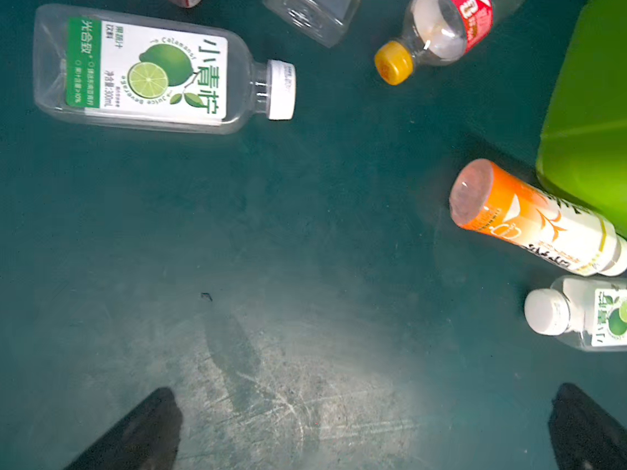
A tight bounding box around the orange-label bottle at column 536, row 226 must grow to also include the lime bottle at column 161, row 69. Which side edge has to be pushed outward, the right or left one?
A. left
B. right
A. left
With pixel rows counted downward from the top edge, which has the smaller row number, the orange-label bottle at column 536, row 226 or the crushed bottle at column 452, row 20?
A. the orange-label bottle
B. the crushed bottle
B. the crushed bottle
After giving the photo a quarter turn to the left, is the gripper above or below the crushed bottle at column 452, row 20?
A. above
B. below
B. below
Which direction, right or left, do you sweep the orange-label bottle at column 536, row 226 to get it closer to the gripper, as the camera sees it?
A. right
B. left
B. left
Where would the crushed bottle at column 452, row 20 land, top or bottom, once the image is given a quarter-turn clockwise?
A. bottom
B. top
A. bottom
If the photo is cropped starting at the upper edge, would the orange-label bottle at column 536, row 226 be removed before the lime bottle at column 161, row 69?
A. no
B. yes
A. no
